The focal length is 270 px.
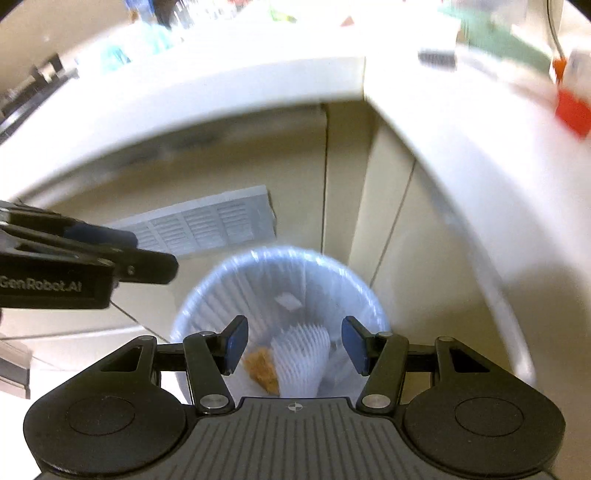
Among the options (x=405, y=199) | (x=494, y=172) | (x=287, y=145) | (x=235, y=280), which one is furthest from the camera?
(x=235, y=280)

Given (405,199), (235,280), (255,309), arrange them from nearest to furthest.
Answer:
(405,199) → (235,280) → (255,309)

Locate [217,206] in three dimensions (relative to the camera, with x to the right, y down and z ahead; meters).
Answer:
(-0.077, -0.048, 0.274)

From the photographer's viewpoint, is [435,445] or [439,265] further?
[439,265]

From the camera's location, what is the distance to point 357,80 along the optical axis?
165 millimetres

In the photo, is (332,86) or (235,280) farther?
(235,280)

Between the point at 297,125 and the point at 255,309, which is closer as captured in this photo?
the point at 297,125

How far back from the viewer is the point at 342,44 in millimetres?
152

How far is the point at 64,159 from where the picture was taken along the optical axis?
157mm

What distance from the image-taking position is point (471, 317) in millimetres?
142

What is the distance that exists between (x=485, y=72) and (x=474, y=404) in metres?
0.213

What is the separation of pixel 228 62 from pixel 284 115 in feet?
0.233

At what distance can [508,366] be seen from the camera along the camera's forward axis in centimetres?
10.6

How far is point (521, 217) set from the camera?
70 millimetres

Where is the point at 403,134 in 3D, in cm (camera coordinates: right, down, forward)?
(6.4, -6.9, 14.0)

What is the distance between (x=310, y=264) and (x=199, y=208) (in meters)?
0.150

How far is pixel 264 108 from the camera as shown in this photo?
7.44 inches

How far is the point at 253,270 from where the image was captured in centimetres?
35.4

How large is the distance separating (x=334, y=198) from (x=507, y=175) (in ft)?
0.751

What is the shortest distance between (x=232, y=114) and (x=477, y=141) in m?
0.173

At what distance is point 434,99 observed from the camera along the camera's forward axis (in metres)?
0.100

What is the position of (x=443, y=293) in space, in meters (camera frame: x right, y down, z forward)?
(0.106, 0.028, 0.173)

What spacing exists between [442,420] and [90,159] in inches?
11.01
